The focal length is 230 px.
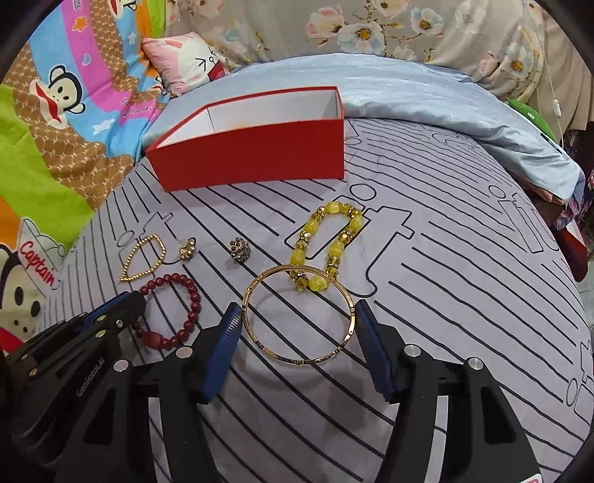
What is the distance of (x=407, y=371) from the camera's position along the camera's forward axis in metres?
0.06

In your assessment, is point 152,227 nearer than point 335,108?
Yes

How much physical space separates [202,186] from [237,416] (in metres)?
0.24

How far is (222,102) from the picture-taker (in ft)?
1.05

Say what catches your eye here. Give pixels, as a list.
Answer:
- gold bangle [297, 315]
- yellow bead bracelet [326, 245]

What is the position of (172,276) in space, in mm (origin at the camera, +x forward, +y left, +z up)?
(167, 103, -22)

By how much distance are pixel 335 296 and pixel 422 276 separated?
6.5cm

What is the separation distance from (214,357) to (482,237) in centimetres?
21.7

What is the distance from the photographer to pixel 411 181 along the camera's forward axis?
0.701 ft

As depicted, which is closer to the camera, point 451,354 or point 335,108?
point 451,354

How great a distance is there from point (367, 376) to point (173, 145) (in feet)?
0.88

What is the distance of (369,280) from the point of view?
0.495ft

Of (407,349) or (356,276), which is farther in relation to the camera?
(356,276)

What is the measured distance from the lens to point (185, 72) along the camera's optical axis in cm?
62.7

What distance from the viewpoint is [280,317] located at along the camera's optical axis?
143 millimetres

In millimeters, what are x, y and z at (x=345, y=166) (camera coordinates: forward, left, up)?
(241, -53, 93)

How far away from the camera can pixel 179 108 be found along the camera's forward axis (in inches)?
18.71

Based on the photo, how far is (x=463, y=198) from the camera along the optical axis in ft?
0.62
